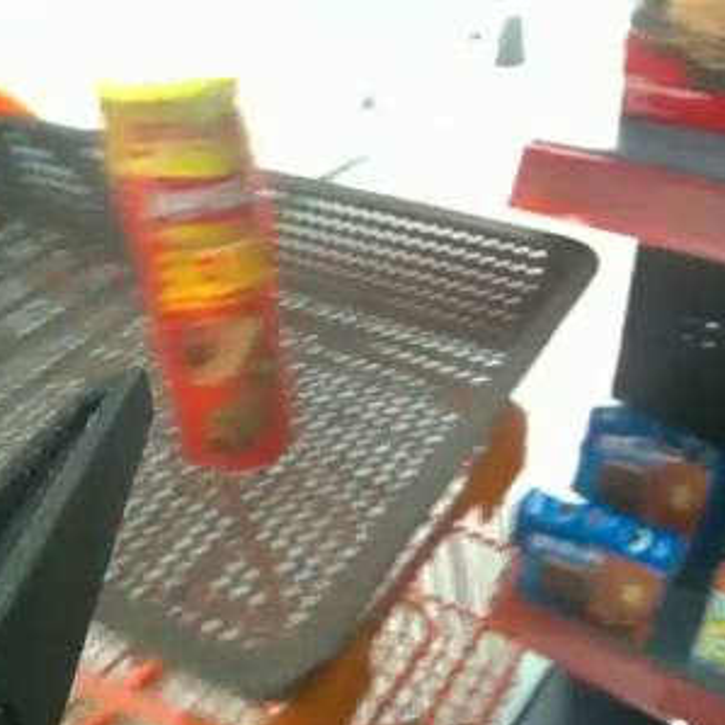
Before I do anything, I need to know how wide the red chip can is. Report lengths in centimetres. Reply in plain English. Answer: The red chip can: about 6.2 cm.
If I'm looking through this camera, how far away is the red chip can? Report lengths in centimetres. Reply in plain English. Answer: I'd estimate 34.9 cm.
